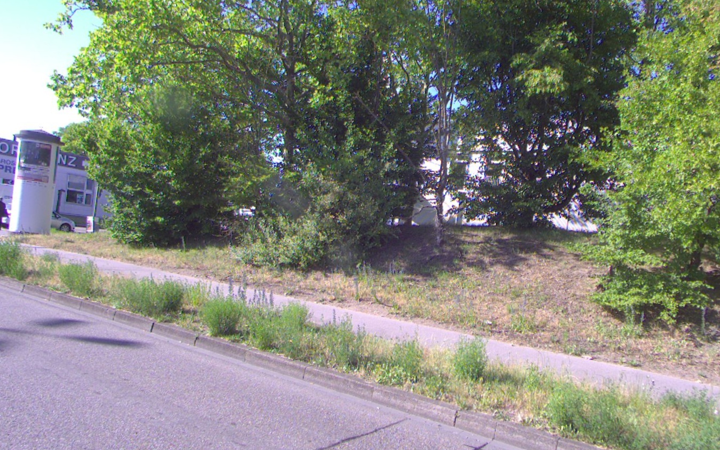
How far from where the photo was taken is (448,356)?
22.5 feet

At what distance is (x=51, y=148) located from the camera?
2252 cm

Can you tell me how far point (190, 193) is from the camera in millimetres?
17048

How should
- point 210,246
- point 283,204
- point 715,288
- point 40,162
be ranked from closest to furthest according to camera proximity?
point 715,288 < point 283,204 < point 210,246 < point 40,162

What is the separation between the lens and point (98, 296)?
9.53 meters

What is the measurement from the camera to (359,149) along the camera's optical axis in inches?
731

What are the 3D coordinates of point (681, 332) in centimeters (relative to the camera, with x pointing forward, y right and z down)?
(885, 572, 183)

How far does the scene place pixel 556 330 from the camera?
9.39 m

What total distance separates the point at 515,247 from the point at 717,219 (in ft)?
17.3

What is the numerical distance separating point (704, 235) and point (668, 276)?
1.23 meters

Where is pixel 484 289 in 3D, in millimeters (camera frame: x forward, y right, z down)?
(11641, 2817, 1398)

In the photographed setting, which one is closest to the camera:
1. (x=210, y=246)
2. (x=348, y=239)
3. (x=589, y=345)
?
(x=589, y=345)

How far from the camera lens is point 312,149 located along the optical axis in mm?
16453

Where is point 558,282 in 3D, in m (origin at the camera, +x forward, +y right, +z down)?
(11.33, 4.41, 1.23)

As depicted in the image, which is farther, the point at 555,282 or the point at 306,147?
the point at 306,147

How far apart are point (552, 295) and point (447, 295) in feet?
7.39

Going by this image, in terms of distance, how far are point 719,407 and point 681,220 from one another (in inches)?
154

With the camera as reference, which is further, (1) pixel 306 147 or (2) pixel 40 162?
(2) pixel 40 162

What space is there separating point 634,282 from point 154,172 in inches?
548

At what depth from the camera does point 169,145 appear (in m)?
17.0

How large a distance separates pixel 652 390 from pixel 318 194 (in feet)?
34.6

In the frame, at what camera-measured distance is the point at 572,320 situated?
9.74 m

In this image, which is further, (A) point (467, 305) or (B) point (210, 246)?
(B) point (210, 246)
